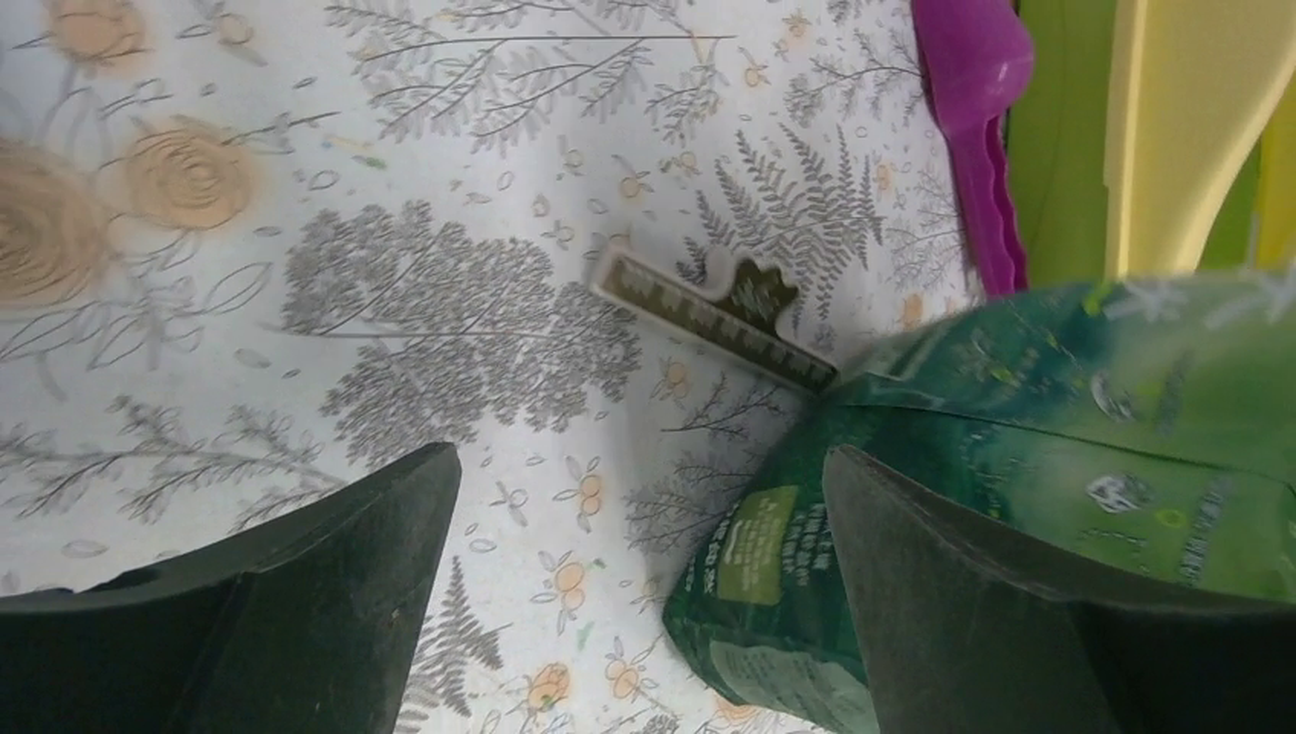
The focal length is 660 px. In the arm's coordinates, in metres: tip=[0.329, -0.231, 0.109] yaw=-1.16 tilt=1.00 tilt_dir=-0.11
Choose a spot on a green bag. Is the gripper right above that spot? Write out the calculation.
Green bag: pixel (1027, 413)
Where the gripper would land: (467, 414)
Gap right in the picture ~ 0.135 m
Gap up in the picture ~ 0.002 m
Picture right, in the arm's axes = (cos(yaw), sin(yaw)) = (cos(-1.16), sin(-1.16)) = (0.399, -0.917)
Picture up, in the arm's axes = (-sin(yaw), cos(yaw)) = (0.917, 0.399)
Move = gap right * picture right + gap up * picture up = 0.135 * (0.399, -0.917) + 0.002 * (0.917, 0.399) = (0.056, -0.123) m
Target = tip + move = (0.329, -0.231) + (0.056, -0.123) = (0.385, -0.354) m
Distance to move = sqrt(0.056**2 + (-0.123)**2) = 0.135 m
Lined up (within 0.02 m)? 0.135 >= 0.02, so no
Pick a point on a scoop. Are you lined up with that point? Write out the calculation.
Scoop: pixel (974, 38)
Where the gripper would land: (467, 414)
Gap right in the picture ~ 0.276 m
Gap up in the picture ~ 0.192 m
Picture right, in the arm's axes = (cos(yaw), sin(yaw)) = (cos(-1.16), sin(-1.16)) = (0.399, -0.917)
Picture up, in the arm's axes = (-sin(yaw), cos(yaw)) = (0.917, 0.399)
Move = gap right * picture right + gap up * picture up = 0.276 * (0.399, -0.917) + 0.192 * (0.917, 0.399) = (0.286, -0.176) m
Target = tip + move = (0.329, -0.231) + (0.286, -0.176) = (0.615, -0.407) m
Distance to move = sqrt(0.286**2 + (-0.176)**2) = 0.336 m
Lined up (within 0.02 m)? 0.336 >= 0.02, so no
